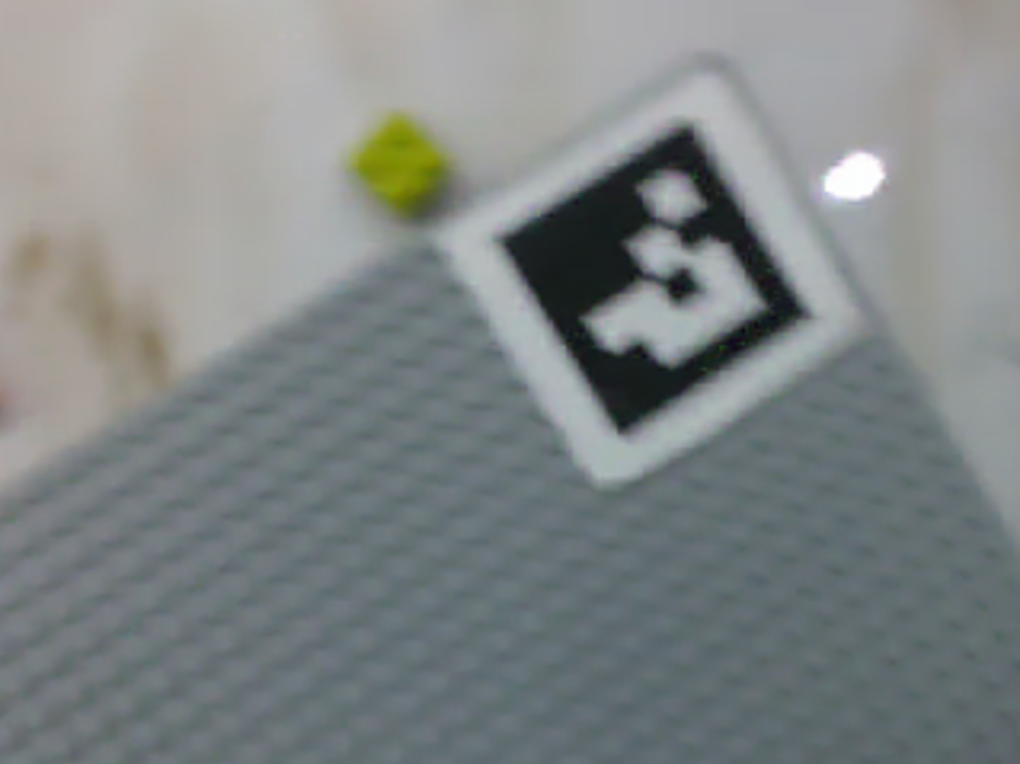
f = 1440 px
<question>Is this statement false or true: the black-and-white corner marker at pixel (644, 263) is not to the left of the baseplate at pixel (308, 631)?</question>
<answer>true</answer>
<question>If x increases rightward in the image, is the image x of the baseplate at pixel (308, 631) minus the image x of the black-and-white corner marker at pixel (644, 263) positive or negative?</question>
<answer>negative</answer>
<question>Viewed upside down, would the black-and-white corner marker at pixel (644, 263) look lower in the photo than the baseplate at pixel (308, 631)?</question>
<answer>yes</answer>
